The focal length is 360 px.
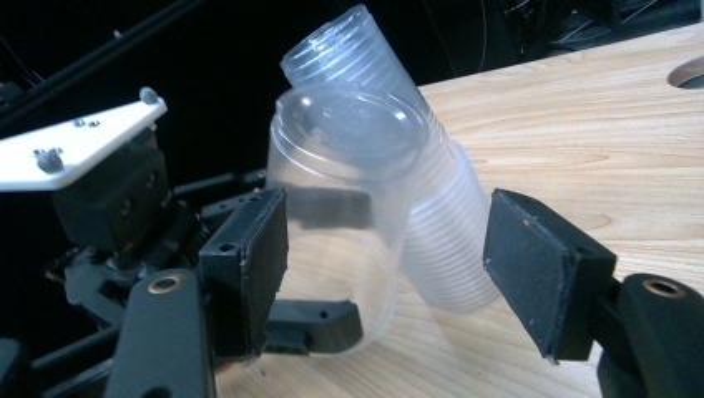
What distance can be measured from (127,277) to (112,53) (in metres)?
1.002

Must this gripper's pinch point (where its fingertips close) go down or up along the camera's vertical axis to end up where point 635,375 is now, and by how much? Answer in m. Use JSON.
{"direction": "down", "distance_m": 0.023}

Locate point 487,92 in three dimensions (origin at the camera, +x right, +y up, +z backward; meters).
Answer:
(0.169, 0.133, -0.447)

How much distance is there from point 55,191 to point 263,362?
21.9 centimetres

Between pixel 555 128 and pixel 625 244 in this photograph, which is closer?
pixel 625 244

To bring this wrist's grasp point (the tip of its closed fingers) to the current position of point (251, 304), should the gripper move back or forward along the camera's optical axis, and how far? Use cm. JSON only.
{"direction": "back", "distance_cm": 4.1}

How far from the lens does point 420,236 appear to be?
0.197 m

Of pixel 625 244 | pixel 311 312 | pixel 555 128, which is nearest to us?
pixel 311 312

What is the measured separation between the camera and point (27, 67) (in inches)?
34.82

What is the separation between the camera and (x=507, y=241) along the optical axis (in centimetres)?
9.0

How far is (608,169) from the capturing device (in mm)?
257

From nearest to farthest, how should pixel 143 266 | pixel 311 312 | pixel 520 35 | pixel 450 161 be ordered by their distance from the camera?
pixel 311 312
pixel 143 266
pixel 450 161
pixel 520 35

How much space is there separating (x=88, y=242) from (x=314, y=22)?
130.1cm

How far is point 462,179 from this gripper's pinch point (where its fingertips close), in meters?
0.094

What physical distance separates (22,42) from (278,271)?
3.867 ft

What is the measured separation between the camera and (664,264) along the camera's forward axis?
0.627 feet

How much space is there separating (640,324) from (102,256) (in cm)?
18.3

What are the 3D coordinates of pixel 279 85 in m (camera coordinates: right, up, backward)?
(-0.241, 0.382, -1.215)

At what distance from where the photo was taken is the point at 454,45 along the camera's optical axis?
4.950 feet

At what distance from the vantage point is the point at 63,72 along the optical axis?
2.805 ft

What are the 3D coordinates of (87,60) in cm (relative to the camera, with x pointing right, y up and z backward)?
(-65.1, 34.0, -88.2)

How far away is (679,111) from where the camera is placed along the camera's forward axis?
263mm

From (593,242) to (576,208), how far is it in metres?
0.207

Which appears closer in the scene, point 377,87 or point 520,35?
point 377,87

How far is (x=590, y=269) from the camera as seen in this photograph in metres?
0.067

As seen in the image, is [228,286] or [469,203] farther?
[469,203]

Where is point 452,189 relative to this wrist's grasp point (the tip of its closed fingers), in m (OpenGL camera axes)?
(0.044, 0.011, -0.075)
